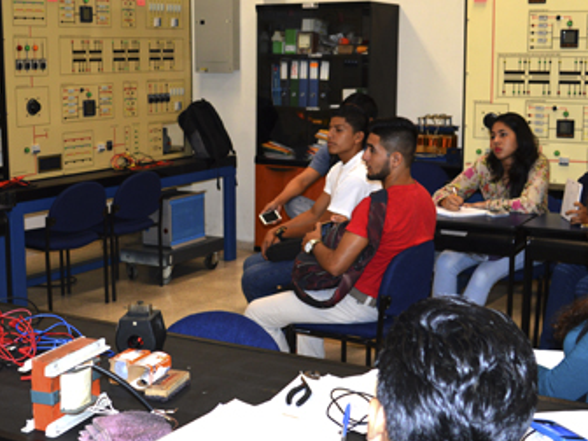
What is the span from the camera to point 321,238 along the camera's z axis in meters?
3.87

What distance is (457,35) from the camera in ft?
22.0

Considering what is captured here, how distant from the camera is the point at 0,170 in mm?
6087

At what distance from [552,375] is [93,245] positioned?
18.0 ft

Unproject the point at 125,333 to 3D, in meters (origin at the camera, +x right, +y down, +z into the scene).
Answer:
(-0.43, 0.29, 2.19)

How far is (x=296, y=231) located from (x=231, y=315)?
2.28m

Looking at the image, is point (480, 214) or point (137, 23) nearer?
point (480, 214)

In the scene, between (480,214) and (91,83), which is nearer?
(480,214)

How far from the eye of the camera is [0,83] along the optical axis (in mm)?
5544

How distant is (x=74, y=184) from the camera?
210 inches

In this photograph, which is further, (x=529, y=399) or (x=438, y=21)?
(x=438, y=21)

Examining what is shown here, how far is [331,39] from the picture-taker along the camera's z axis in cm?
689

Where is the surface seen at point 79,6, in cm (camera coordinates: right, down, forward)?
(-150, -150, 606)

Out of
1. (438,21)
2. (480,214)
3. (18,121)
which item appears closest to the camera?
(480,214)

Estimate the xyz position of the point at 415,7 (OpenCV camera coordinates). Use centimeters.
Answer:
(94, -164, 686)

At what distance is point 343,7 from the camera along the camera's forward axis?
262 inches

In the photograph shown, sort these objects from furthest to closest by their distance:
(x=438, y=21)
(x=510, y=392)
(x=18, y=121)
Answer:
1. (x=438, y=21)
2. (x=18, y=121)
3. (x=510, y=392)

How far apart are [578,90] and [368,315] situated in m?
3.39

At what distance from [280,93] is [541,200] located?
2.78m

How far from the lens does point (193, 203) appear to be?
6521 millimetres

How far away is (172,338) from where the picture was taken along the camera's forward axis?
2.37 meters

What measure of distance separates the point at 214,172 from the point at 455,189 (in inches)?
85.0

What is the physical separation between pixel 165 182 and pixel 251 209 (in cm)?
132
